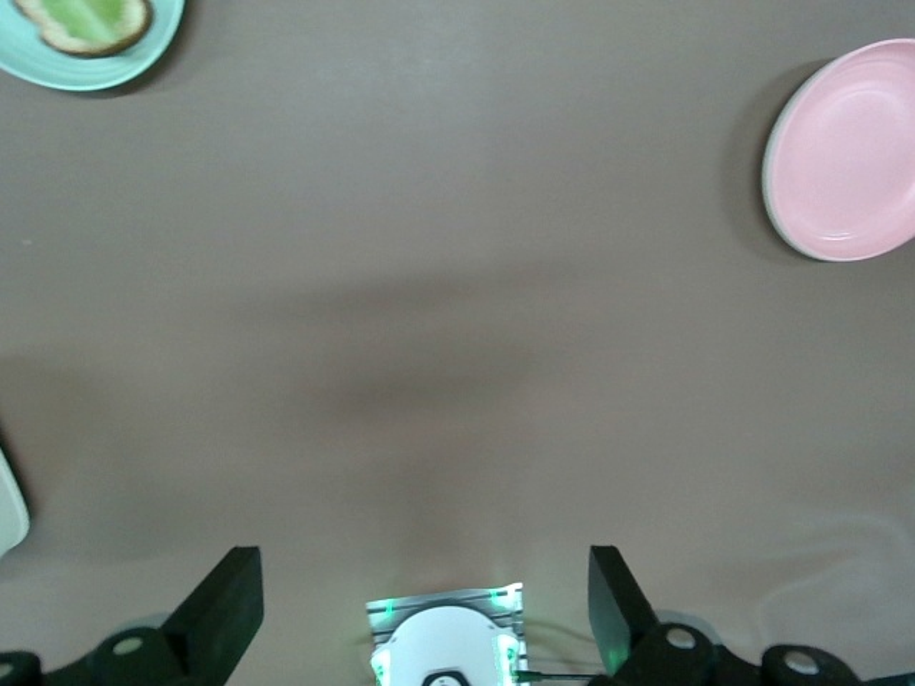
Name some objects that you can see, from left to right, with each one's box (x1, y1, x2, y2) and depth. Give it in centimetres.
1. turquoise plate: [0, 0, 184, 91], 45.1 cm
2. pink plate: [763, 39, 915, 262], 55.1 cm

